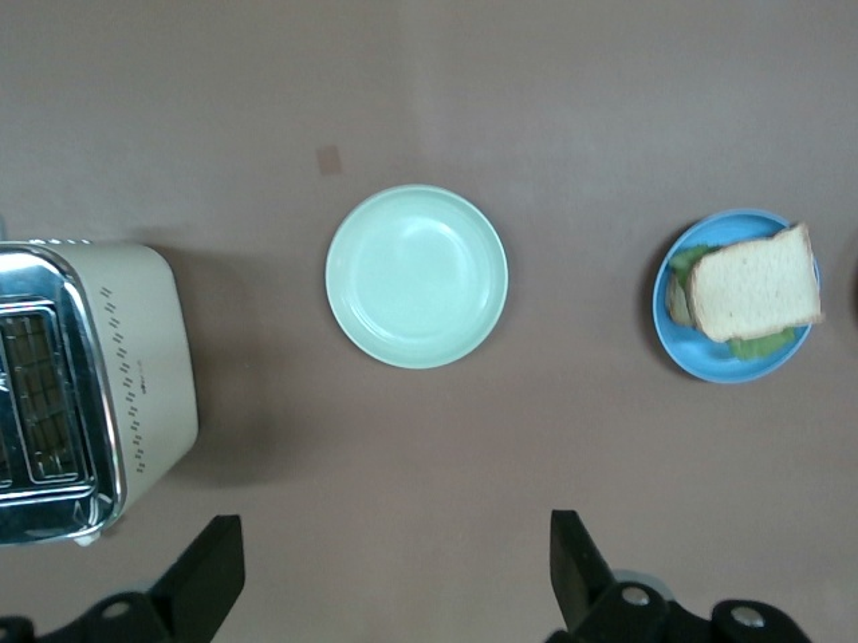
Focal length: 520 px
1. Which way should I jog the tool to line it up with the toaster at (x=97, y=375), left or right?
left
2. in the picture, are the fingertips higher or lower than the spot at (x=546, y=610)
higher
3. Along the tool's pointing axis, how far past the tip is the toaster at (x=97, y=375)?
~0.252 metres
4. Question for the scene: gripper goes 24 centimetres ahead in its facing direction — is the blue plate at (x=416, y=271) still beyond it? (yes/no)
yes
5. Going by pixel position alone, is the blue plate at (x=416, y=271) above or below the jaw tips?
above
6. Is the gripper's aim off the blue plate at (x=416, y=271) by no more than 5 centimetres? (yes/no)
no
